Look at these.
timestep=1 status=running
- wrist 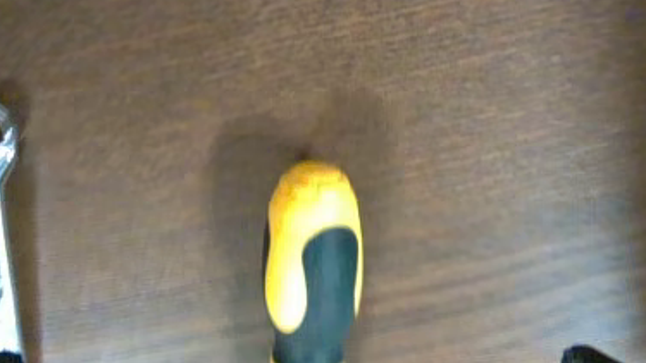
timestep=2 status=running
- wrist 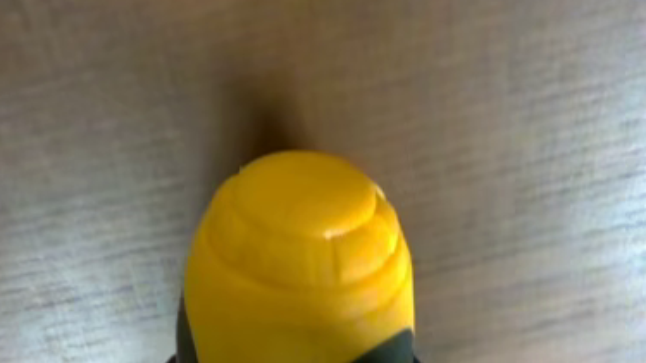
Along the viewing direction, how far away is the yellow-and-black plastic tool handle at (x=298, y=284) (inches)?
2.4
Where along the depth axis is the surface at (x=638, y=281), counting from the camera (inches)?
3.6
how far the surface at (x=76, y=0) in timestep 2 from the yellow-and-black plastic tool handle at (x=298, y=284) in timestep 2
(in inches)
1.7
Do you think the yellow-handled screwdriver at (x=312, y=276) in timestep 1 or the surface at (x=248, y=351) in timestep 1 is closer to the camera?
yellow-handled screwdriver at (x=312, y=276) in timestep 1
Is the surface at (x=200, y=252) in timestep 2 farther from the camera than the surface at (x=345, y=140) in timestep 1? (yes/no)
No.
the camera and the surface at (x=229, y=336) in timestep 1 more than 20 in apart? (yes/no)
No.
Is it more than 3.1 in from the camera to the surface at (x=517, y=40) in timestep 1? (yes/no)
Yes.
